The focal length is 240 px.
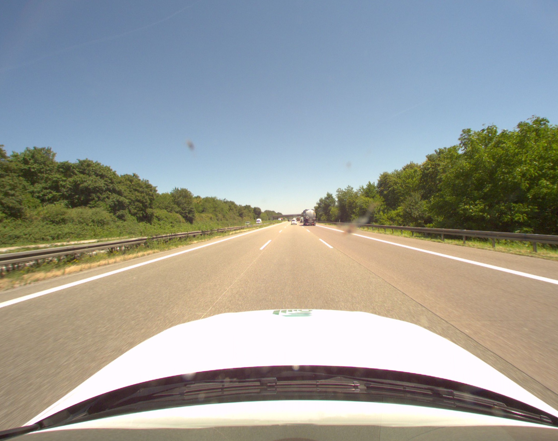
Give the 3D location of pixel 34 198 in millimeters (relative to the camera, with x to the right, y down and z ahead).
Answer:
(-32655, -2915, 34153)

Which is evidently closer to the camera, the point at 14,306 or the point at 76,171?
the point at 14,306

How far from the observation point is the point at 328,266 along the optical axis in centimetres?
778

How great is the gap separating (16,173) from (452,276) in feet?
162

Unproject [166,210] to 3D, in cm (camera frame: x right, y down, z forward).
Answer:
(-3101, -281, 6947)

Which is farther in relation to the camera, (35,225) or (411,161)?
(411,161)

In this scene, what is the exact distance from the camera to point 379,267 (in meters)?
7.45

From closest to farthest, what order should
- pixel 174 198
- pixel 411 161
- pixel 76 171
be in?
pixel 76 171, pixel 411 161, pixel 174 198

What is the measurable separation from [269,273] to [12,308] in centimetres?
516

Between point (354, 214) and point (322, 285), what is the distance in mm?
48642

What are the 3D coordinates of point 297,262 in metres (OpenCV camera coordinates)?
(0.66, 1.45, 8.53)

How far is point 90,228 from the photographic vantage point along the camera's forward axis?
37676mm

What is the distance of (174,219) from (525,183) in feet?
219

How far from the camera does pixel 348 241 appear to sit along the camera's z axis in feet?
53.0

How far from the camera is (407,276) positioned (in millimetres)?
6108

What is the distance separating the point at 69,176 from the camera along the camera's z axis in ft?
146

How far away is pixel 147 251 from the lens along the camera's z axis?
12931 mm

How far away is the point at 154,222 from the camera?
186ft

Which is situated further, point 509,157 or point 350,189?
point 350,189

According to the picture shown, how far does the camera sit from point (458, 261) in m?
7.93

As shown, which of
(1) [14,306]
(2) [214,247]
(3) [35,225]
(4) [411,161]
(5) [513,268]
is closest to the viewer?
(1) [14,306]

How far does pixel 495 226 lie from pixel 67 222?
4842cm

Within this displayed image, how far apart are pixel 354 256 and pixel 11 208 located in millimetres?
40115
